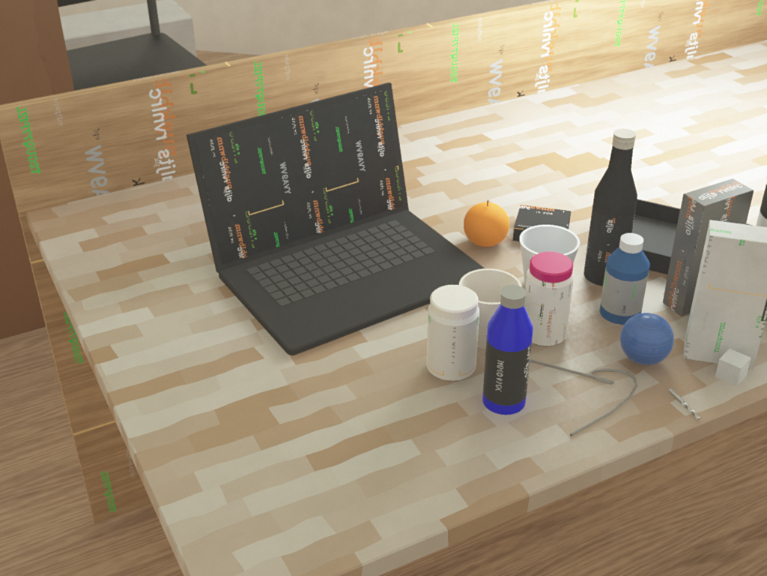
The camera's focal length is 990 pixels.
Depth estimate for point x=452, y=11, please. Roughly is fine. Around 390cm.
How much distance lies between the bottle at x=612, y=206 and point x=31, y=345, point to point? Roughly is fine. Looks like 171cm.
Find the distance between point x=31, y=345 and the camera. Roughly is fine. It's about 255cm away.
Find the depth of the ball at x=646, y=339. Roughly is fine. About 126cm.
